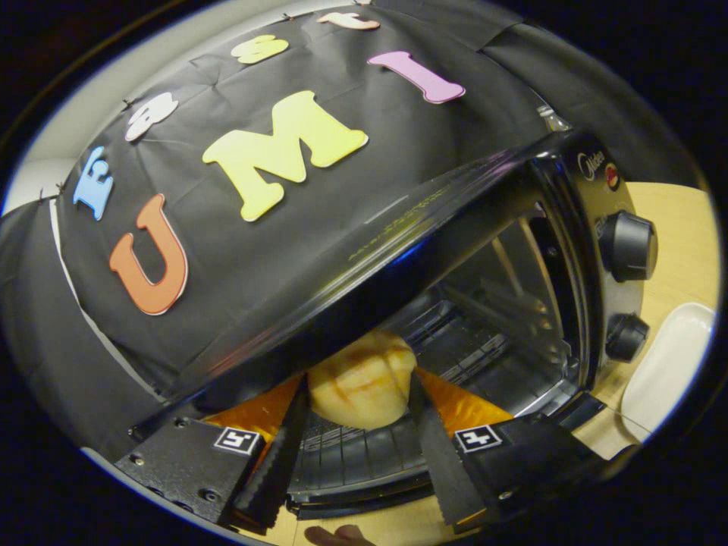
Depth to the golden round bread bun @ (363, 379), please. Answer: 0.121 m
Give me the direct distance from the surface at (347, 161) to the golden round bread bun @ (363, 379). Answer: 0.496 m
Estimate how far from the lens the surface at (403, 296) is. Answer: 0.076 m
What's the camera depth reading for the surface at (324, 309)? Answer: 0.072 m
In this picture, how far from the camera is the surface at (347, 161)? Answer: 0.478 m
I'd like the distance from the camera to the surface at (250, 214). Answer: 0.484 m
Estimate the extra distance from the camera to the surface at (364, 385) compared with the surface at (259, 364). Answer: 0.046 m
